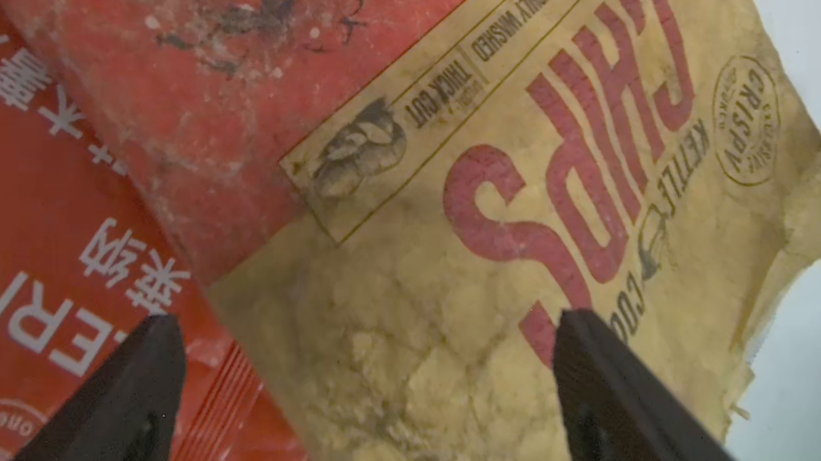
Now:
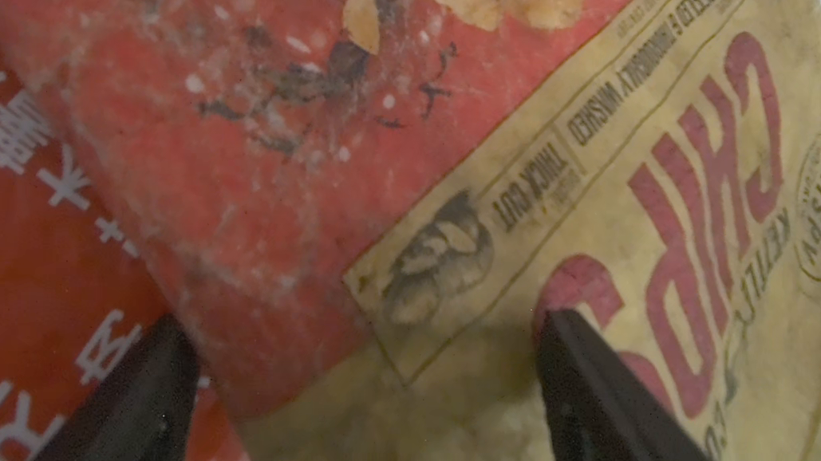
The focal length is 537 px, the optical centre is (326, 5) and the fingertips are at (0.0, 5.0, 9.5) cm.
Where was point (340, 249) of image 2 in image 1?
[276, 142]
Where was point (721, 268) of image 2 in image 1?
[631, 165]
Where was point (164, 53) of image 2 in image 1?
[127, 1]
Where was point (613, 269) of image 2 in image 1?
[514, 156]
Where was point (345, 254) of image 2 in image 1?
[281, 146]
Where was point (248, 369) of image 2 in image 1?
[209, 237]
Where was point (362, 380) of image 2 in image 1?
[301, 241]
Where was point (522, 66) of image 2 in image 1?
[430, 2]
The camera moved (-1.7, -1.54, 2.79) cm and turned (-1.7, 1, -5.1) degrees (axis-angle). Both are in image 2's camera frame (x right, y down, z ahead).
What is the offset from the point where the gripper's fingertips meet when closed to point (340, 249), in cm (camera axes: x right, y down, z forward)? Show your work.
Same point in image 1: (276, 142)
Lens distortion: small
Corrected for the turn = (276, 142) rotated by (1.7, -1, 5.1) degrees = (256, 120)
Shift in y = 120 - 249 = -129 px
Pixels from centre = 120 - 5 = 115 px
Depth = (focal length × move down - pixels from centre × move ahead) / shift = (537 × (-1.54) - 115 × 2.79) / (-129) = (-826.98 - 320.85) / (-129) = -1147.83 / (-129) = 8.9 cm
Right of the camera ≈ 0.2 cm
Down from the camera ≈ 3.8 cm
Offset = (right, down, depth) - fingertips = (0.2, 3.8, 8.9) - (0.0, 5.0, 9.5) = (0.2, -1.2, -0.6) cm
Would the fingertips close on that exact spot? maybe
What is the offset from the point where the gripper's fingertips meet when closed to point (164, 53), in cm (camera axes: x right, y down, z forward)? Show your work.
Same point in image 1: (127, 1)
Lens distortion: small
Corrected for the turn = (127, 1) rotated by (1.7, -1, 5.1) degrees = (118, -33)
Shift in y = -33 - 53 = -86 px
Pixels from centre = -33 - 5 = -38 px
Depth = (focal length × move down - pixels from centre × move ahead) / shift = (537 × (-1.54) - (-38) × 2.79) / (-86) = (-826.98 - (-106.02)) / (-86) = -720.96 / (-86) = 8.4 cm
Right of the camera = (x - centre x) × depth / focal length = (164 - 326) × 8.4 / 537 = -2.5 cm
Down from the camera = (y - centre y) × depth / focal length = (53 - 5) × 8.4 / 537 = 0.8 cm
Offset = (right, down, depth) - fingertips = (-2.5, 0.8, 8.4) - (0.0, 5.0, 9.5) = (-2.5, -4.2, -1.1) cm
Would the fingertips close on that exact spot? no
